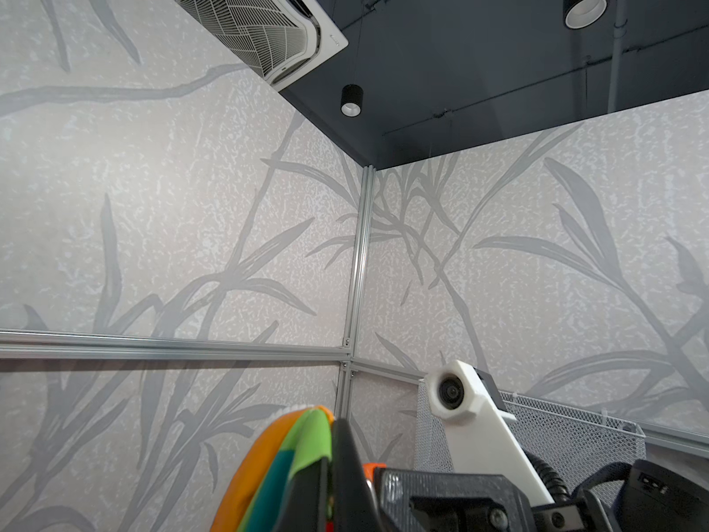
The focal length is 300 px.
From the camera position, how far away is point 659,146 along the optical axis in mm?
612

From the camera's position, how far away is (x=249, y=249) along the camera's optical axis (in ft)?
2.073

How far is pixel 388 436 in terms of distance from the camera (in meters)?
0.788

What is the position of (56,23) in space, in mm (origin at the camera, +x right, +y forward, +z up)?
(-409, 375, 311)

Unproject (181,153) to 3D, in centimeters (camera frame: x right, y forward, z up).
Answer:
(-31.4, 51.3, 18.9)

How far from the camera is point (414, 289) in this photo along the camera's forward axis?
83.3 centimetres

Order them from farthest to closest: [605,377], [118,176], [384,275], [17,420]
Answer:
[384,275], [605,377], [118,176], [17,420]

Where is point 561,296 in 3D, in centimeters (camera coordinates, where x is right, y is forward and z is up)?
(42.3, 65.2, -5.9)

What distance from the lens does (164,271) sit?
19.33 inches

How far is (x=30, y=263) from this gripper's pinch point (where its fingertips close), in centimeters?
49.5

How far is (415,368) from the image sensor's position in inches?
31.01

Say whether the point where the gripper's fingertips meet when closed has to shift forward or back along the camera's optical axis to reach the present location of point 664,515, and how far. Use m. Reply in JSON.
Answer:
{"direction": "forward", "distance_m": 0.081}

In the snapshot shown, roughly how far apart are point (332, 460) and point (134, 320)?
51.8 centimetres

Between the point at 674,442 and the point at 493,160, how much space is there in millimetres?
592

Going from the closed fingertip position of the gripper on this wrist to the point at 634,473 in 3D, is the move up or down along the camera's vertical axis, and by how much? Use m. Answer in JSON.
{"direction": "down", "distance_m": 0.067}

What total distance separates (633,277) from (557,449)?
13.04 inches

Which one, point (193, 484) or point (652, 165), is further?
point (652, 165)

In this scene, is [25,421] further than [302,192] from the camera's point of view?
No

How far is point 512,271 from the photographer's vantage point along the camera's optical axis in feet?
2.333

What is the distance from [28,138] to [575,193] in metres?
0.948

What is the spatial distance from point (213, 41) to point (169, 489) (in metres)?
0.778

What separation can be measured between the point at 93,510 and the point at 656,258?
1007 millimetres

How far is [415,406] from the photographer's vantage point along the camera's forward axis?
767 mm

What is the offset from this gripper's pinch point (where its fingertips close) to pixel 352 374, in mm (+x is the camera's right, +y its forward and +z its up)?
(-2, 782, -247)

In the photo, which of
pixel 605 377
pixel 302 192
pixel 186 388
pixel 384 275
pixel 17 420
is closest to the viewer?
pixel 17 420

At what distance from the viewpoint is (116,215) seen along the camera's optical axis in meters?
0.434

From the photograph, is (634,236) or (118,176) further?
(634,236)
